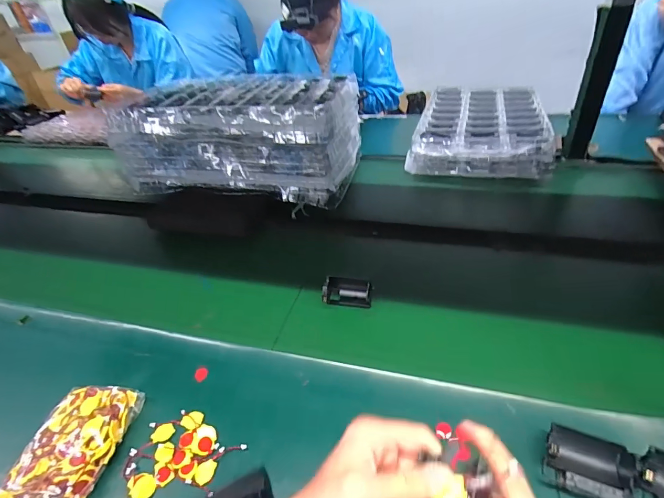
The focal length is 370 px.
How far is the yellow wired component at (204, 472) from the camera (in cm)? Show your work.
Endpoints: (211, 459), (198, 485)
Physical size ≈ 3.1 cm
Size in pixels = √((211 - 198)² + (485 - 459)²) = 29 px
Depth = focal length × physical size / size in pixels = 370 × 3.1 / 29 = 39.6 cm
